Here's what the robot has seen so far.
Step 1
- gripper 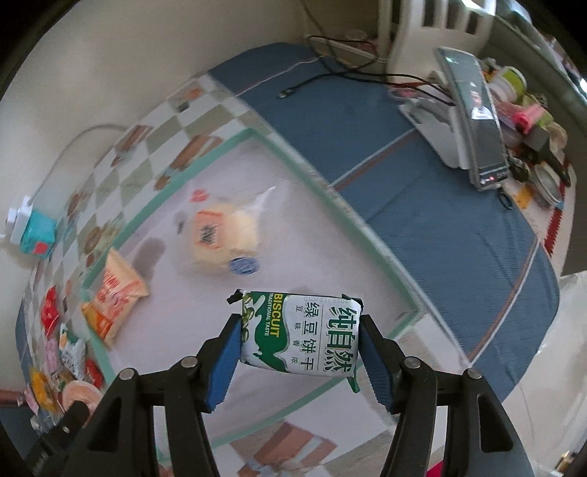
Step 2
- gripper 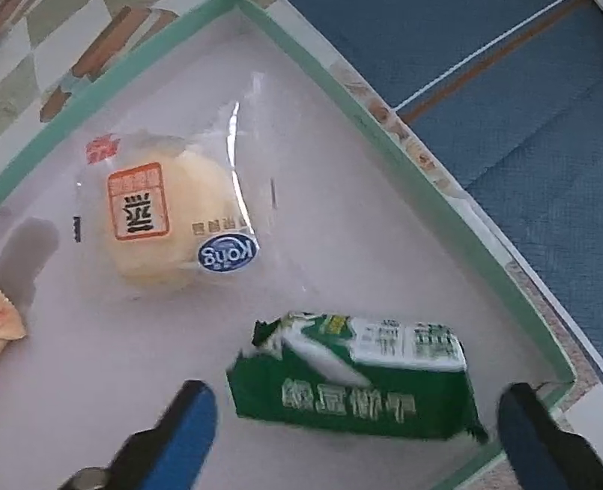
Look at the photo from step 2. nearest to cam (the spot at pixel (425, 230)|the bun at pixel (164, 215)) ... The bun at pixel (164, 215)
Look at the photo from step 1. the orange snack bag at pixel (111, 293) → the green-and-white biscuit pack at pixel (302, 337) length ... 0.197m
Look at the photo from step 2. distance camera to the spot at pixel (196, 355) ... 0.183m
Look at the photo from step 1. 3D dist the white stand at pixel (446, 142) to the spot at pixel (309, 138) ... 0.166m
